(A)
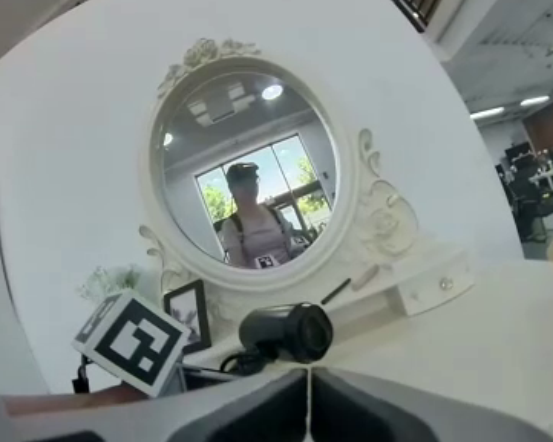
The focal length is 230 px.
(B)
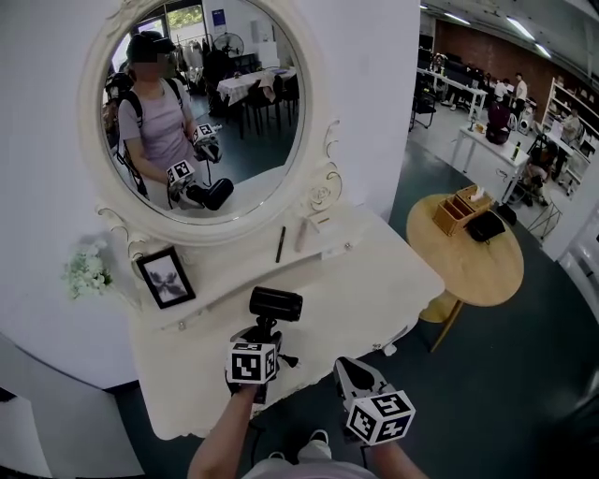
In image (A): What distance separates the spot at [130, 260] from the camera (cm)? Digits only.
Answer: 56.5
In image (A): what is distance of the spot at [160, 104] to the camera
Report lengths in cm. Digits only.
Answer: 59.6
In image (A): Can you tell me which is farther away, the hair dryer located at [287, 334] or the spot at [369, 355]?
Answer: spot at [369, 355]
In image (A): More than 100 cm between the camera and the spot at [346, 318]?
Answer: no
